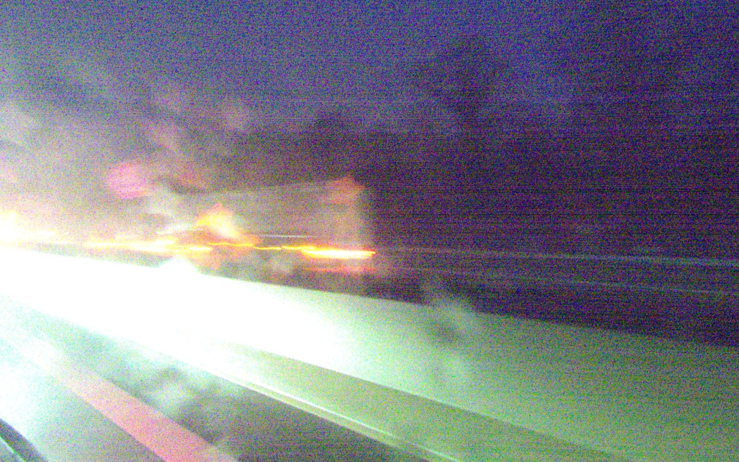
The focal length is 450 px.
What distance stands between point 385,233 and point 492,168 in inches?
923

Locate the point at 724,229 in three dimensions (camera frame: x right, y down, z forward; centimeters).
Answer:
(2231, -8, 2815)

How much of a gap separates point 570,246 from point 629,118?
18.4 meters

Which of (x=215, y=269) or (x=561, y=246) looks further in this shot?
(x=561, y=246)

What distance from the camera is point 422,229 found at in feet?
142

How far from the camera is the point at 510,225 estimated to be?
38.0 metres

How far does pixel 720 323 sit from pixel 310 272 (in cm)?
1736

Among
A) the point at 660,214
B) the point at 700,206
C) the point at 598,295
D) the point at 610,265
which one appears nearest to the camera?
the point at 598,295

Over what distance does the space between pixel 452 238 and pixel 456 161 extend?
17.4m

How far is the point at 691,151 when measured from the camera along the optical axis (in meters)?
29.8

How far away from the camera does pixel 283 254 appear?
79.3 ft

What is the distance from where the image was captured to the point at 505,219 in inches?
1531

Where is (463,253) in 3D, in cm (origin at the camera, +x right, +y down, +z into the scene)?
(681, 158, 3279)

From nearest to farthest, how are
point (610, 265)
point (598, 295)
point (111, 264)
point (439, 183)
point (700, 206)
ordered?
point (598, 295), point (111, 264), point (610, 265), point (700, 206), point (439, 183)

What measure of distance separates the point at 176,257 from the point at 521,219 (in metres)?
32.5

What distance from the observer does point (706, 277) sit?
2339cm

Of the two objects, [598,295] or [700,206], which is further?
[700,206]

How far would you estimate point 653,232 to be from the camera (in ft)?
99.7

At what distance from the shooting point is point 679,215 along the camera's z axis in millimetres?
30910

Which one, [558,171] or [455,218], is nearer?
[558,171]

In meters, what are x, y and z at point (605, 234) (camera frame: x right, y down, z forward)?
(16.88, 0.25, 32.08)

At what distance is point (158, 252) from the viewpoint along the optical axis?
9385 mm

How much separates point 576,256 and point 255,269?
24.8 metres
